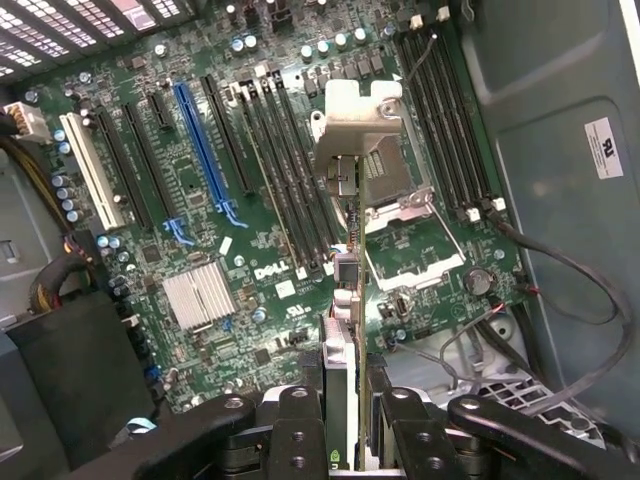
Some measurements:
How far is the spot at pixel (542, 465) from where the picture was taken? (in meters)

0.083 meters or so.

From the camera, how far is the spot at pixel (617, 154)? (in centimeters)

Maybe 19.3 centimeters.

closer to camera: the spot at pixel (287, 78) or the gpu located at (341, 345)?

It looks like the gpu located at (341, 345) is nearer.

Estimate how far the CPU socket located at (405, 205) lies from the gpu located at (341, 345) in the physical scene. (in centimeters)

Roughly 18.1 centimeters.

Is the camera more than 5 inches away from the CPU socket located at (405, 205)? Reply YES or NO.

YES.

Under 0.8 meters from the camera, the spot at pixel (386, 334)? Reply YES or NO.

YES.

